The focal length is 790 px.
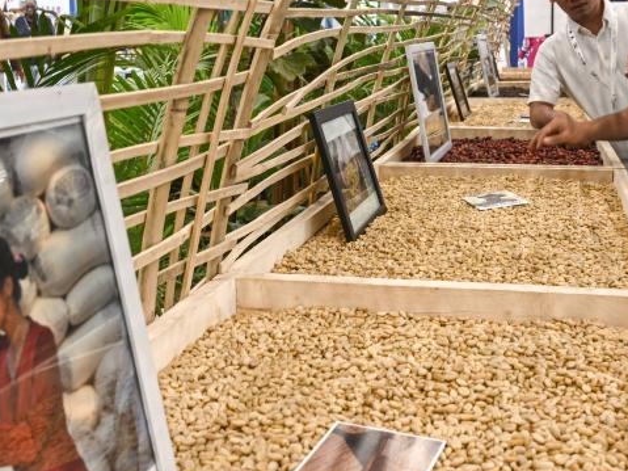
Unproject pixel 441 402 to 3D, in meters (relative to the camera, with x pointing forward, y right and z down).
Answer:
(1.16, 0.18, 0.24)

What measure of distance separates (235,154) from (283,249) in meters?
0.39

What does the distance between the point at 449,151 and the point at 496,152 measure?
0.61ft

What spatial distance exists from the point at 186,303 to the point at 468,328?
1.64 feet

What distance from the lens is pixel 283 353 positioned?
135cm

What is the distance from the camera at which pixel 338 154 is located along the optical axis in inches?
74.9

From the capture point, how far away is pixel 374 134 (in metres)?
2.87

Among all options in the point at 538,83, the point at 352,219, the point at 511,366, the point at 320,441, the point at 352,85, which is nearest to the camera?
the point at 320,441

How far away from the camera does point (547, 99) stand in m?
3.18

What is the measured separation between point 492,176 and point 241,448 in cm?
182

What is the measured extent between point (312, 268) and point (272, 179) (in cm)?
22

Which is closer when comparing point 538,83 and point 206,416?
point 206,416

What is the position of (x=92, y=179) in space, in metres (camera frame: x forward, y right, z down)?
(0.78, -0.22, -0.06)

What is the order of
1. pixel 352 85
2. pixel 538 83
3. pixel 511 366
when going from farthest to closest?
pixel 538 83, pixel 352 85, pixel 511 366

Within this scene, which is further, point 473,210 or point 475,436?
point 473,210

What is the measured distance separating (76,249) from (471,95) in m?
5.06

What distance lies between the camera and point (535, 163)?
112 inches

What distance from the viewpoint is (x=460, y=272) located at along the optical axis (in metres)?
1.71

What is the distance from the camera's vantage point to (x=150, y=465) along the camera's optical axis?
87 centimetres

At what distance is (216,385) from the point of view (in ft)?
4.01

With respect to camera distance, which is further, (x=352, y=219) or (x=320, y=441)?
(x=352, y=219)

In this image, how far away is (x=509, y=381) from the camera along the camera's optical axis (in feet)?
3.98

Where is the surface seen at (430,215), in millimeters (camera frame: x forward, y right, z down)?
(2191, 325, -57)
